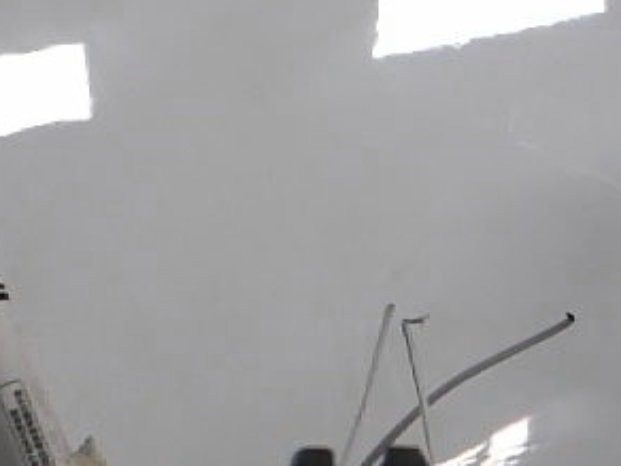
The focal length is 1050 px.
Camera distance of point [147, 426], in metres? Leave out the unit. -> 0.296
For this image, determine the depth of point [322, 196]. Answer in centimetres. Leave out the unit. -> 35.8
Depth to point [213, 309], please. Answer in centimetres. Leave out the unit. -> 32.0
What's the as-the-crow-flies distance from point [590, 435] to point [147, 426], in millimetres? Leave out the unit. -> 178
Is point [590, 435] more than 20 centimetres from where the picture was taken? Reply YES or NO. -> YES
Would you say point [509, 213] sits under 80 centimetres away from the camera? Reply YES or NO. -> YES
